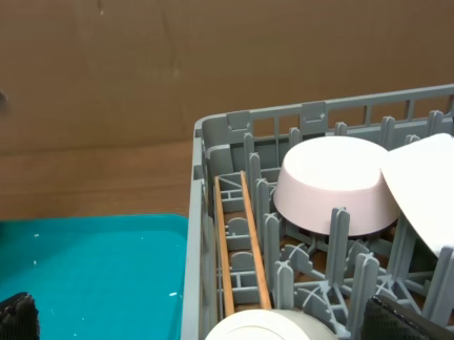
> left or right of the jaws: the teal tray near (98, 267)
left
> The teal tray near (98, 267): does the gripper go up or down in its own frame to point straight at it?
Down.
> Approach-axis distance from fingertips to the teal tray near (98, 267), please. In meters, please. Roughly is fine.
Approximately 0.23 m.
